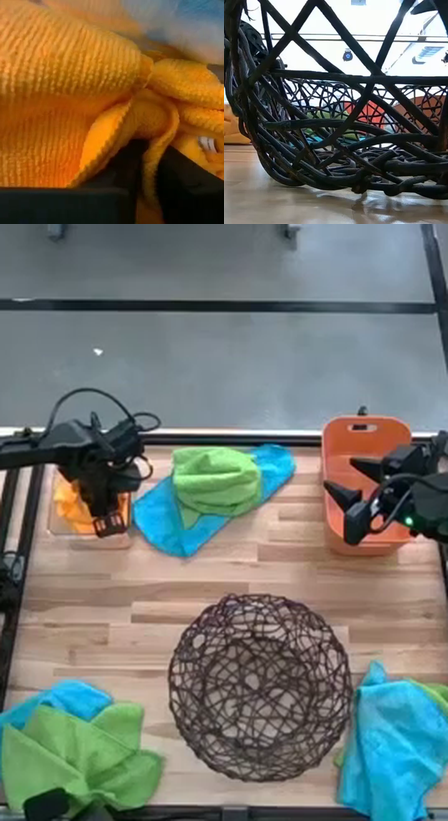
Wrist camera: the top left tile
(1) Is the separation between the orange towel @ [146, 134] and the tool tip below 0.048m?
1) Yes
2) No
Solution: 1
